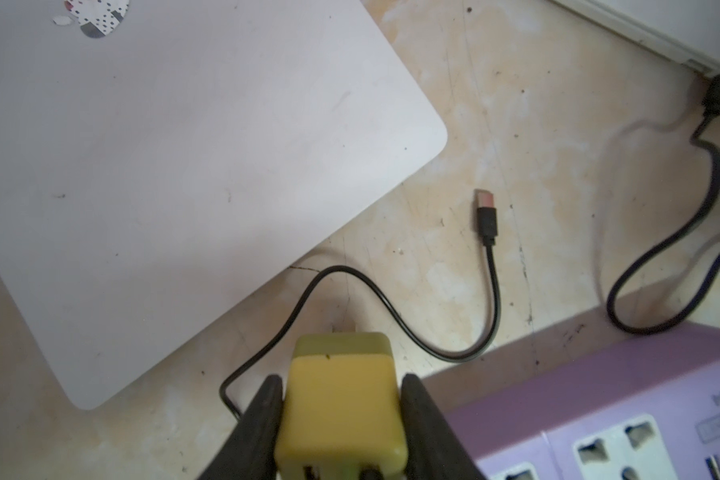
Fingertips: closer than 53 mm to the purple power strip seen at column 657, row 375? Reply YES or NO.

NO

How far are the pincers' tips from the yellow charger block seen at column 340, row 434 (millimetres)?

15 mm

